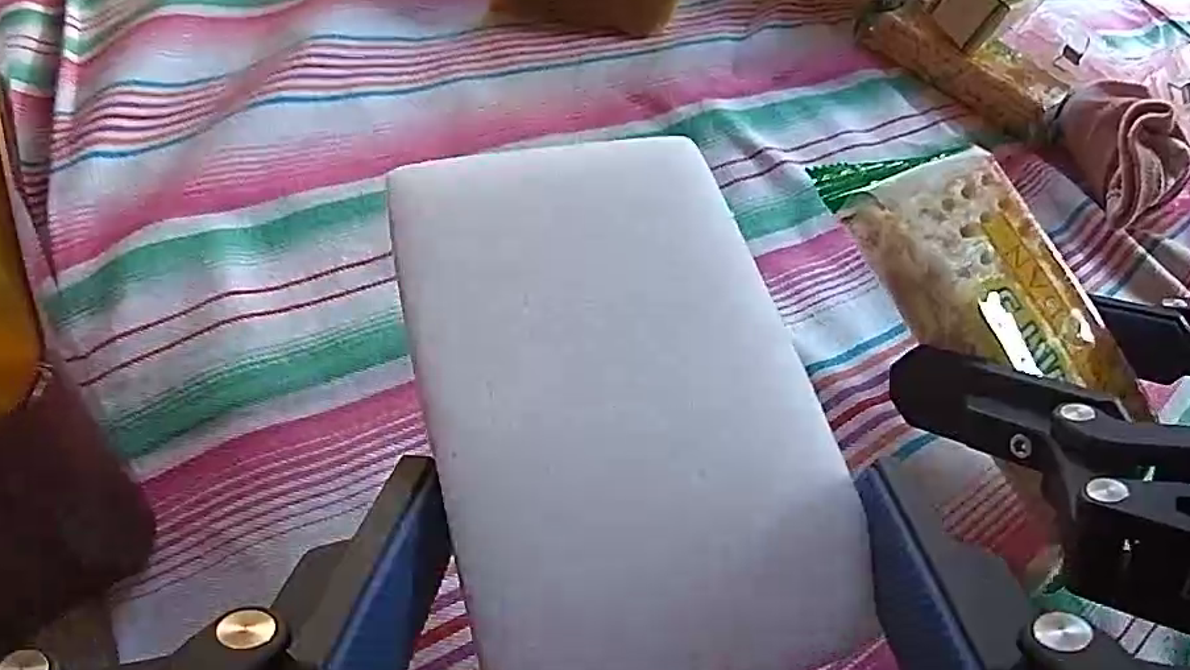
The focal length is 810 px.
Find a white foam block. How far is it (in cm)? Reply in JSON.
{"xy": [656, 525], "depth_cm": 10.4}
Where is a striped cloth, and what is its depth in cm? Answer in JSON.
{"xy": [224, 48], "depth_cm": 24.9}
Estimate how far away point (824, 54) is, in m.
0.33
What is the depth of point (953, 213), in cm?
17.5
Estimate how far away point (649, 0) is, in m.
0.30
